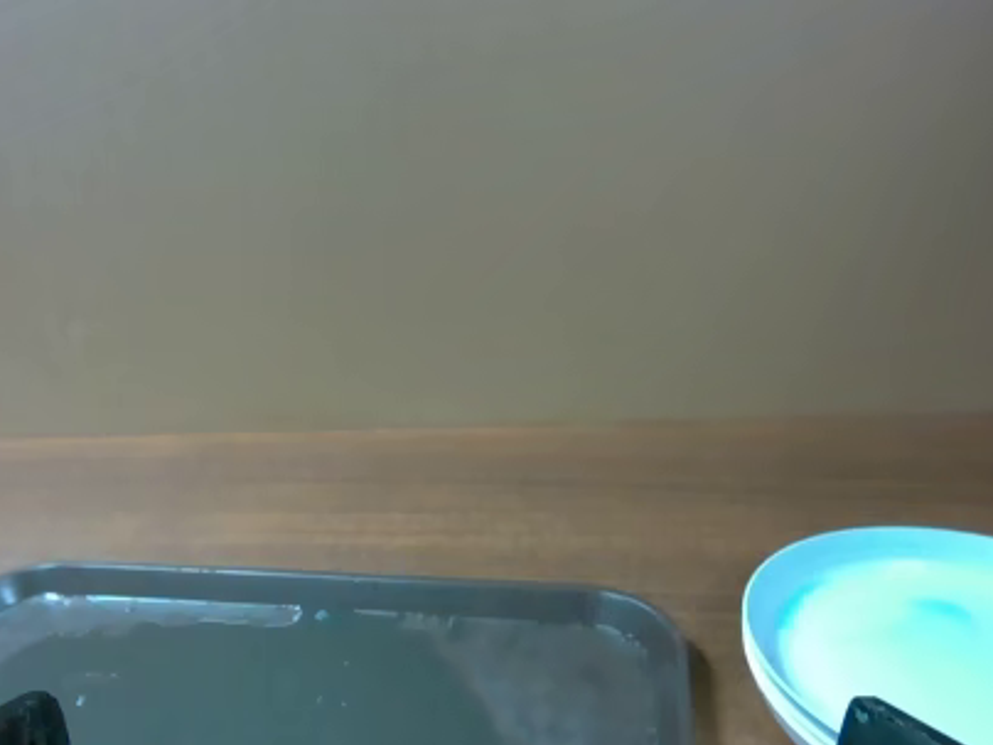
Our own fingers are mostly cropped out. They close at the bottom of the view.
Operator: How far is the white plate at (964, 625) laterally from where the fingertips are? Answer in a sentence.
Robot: Measured left/right from the fingertips, the white plate at (964, 625) sits 0.236 m right.
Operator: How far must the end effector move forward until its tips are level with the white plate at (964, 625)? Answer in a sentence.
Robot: The gripper's remaining advance to be level with the white plate at (964, 625) is 0.228 m.
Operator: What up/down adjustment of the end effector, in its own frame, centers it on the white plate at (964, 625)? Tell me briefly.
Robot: Shift 0.160 m down.
